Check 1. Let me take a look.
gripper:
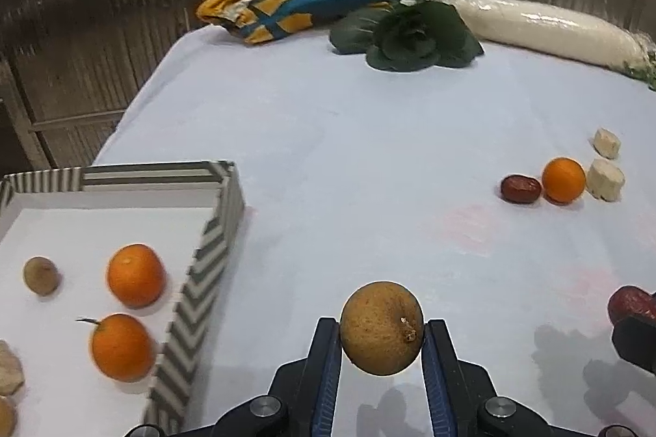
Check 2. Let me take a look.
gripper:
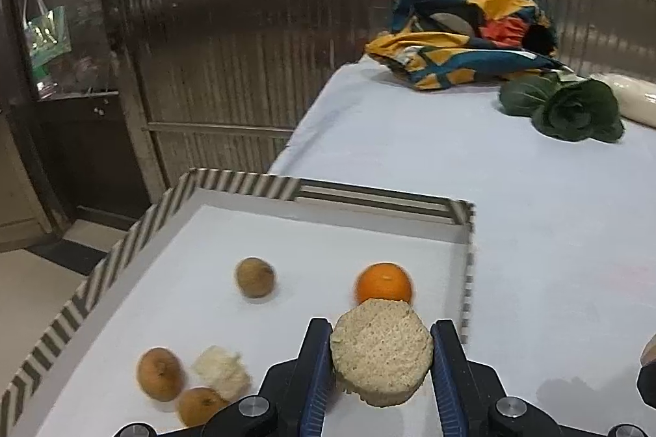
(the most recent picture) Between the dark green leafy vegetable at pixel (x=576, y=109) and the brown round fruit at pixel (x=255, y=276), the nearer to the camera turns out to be the brown round fruit.
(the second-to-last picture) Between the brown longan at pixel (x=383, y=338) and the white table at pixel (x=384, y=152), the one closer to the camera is the brown longan.
